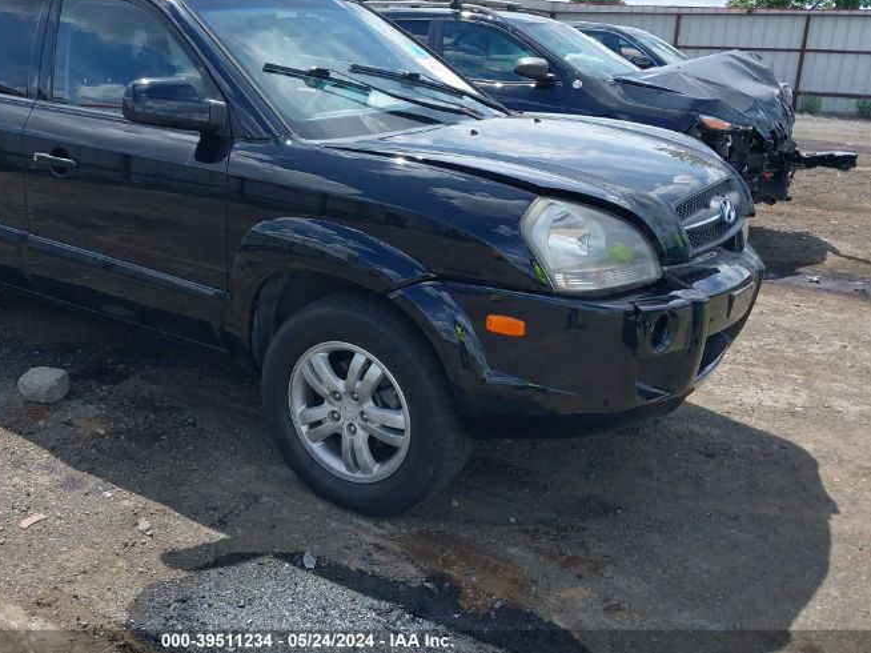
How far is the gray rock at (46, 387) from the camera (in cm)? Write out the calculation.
Endpoints: (16, 385), (70, 385)
True size ≈ 24.9 cm
Apparent size = 70 - 16 = 54 px
Focal length ≈ 900 px
Distance = focal length * true size / apparent size = 900 * 24.9 / 54 = 415.0 cm
